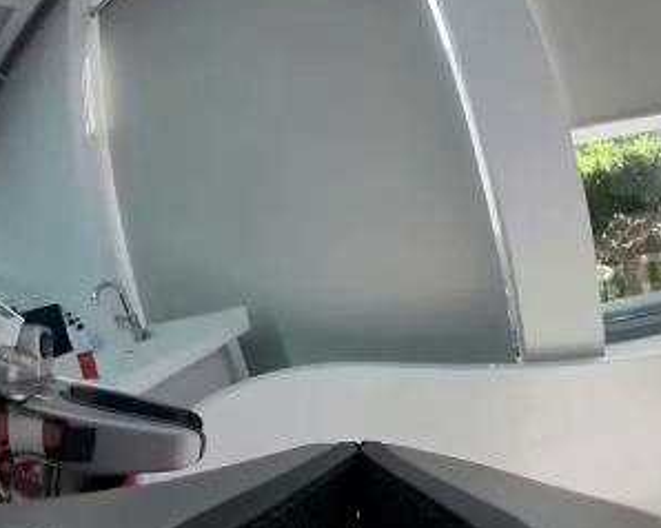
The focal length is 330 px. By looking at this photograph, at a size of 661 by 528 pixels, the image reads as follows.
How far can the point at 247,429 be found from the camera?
0.73 meters

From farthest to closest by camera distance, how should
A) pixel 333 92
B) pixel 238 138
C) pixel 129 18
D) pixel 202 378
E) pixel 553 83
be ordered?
pixel 129 18
pixel 238 138
pixel 333 92
pixel 202 378
pixel 553 83

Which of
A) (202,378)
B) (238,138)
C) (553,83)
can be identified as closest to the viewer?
(553,83)

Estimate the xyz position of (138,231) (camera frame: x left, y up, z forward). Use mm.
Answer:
(884, 154, 1460)

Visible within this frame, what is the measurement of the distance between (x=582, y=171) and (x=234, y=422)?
4.111 feet

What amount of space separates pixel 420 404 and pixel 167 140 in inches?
53.95

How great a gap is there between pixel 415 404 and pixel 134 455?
2.493ft

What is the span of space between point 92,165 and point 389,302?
1487mm

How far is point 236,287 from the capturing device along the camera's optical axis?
1.27 meters

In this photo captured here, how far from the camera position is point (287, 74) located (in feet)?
3.52

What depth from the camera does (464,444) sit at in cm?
74.2

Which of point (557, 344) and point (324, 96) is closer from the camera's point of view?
point (557, 344)

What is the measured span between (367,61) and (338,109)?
179 mm

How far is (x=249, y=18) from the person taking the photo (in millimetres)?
1103

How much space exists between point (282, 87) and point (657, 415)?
4.720 ft

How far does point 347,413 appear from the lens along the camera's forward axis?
0.82m

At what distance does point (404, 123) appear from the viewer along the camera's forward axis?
3.121 feet

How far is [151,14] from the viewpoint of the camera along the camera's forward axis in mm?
1295

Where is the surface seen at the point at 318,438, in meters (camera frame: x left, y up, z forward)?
(0.038, -0.446, 0.798)

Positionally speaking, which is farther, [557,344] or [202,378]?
[202,378]

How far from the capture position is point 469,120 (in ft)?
2.89

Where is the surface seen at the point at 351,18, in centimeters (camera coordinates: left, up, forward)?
(-5.2, 79.7, 96.4)

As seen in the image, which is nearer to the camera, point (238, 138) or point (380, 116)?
point (380, 116)
